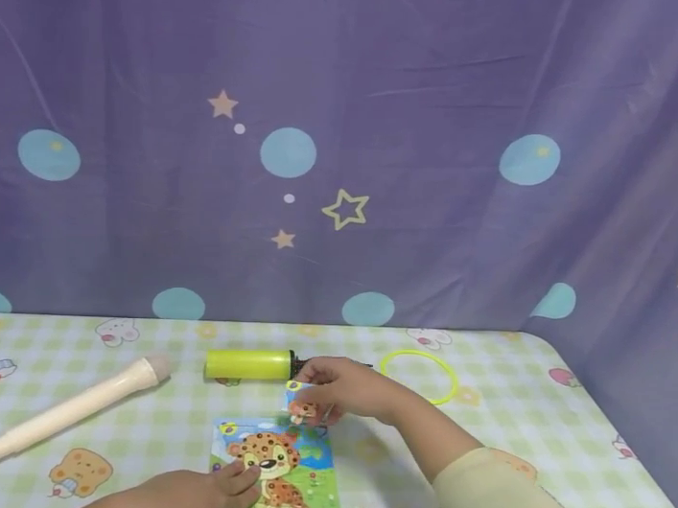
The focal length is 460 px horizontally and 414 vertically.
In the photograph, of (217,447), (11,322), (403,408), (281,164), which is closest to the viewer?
(403,408)

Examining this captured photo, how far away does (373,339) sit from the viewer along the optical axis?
2.484 feet

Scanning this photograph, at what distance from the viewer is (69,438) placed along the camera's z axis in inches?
20.11

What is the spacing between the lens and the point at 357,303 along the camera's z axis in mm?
756

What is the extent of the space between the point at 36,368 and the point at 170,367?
0.191 meters

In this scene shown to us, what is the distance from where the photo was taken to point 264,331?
30.04 inches

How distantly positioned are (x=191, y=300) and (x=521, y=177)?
0.512 meters

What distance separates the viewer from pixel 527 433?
64.8 centimetres

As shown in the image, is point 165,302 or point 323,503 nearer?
point 323,503

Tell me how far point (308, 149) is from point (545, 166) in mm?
308

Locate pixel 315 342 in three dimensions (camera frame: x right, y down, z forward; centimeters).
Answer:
(-3.9, 16.2, 75.2)

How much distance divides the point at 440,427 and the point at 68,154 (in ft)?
1.794

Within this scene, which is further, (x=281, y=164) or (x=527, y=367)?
(x=527, y=367)

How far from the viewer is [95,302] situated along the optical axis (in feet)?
2.227

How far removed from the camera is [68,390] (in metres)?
0.564

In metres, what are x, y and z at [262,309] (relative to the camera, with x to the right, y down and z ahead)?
(-0.125, 0.101, 0.738)

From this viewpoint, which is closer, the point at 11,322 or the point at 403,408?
the point at 403,408

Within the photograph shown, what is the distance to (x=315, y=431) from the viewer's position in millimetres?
582

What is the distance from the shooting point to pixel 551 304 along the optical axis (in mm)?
809

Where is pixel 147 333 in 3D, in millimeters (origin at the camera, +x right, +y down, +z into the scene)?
(-305, 141, 688)

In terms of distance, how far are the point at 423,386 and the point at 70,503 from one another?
0.482m

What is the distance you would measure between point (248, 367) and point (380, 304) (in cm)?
24.7

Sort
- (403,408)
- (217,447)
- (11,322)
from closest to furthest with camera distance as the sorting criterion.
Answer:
(403,408) → (217,447) → (11,322)
